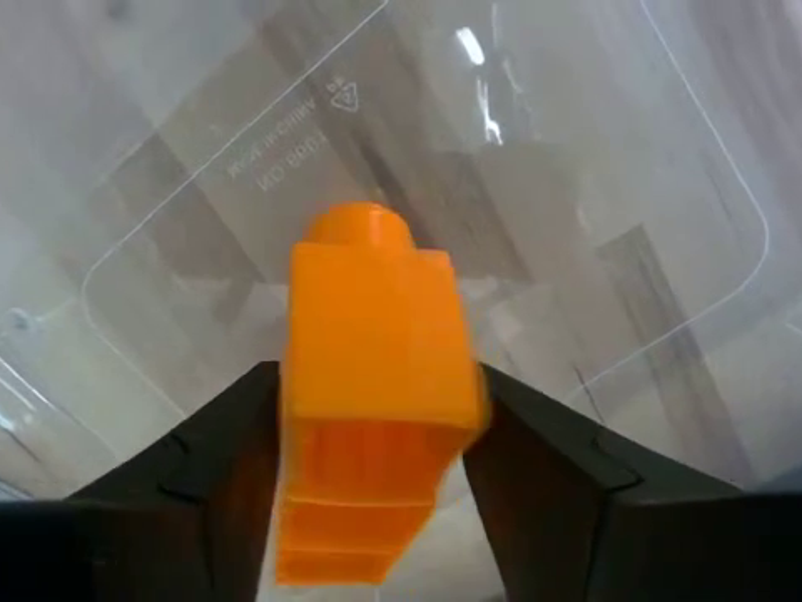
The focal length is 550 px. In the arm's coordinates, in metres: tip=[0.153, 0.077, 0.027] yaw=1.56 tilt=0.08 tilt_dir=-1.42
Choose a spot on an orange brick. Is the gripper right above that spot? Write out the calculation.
Orange brick: at (380, 393)
Where the gripper would land: (380, 390)
Error right in the picture: about 0.000 m
Error up in the picture: about 0.012 m
Picture right, in the arm's axes = (cos(yaw), sin(yaw)) = (cos(1.56), sin(1.56)) = (0.011, 1.000)
Picture up, in the arm's axes = (-sin(yaw), cos(yaw)) = (-1.000, 0.011)
Move = error right * picture right + error up * picture up = 0.000 * (0.011, 1.000) + 0.012 * (-1.000, 0.011) = (-0.012, 0.000) m
Goal = tip + move = (0.153, 0.077) + (-0.012, 0.000) = (0.141, 0.077) m
Length of the move = sqrt((-0.012)^2 + 0.000^2) = 0.012 m
Lined up (within 0.02 m)? 0.012 < 0.02, so yes
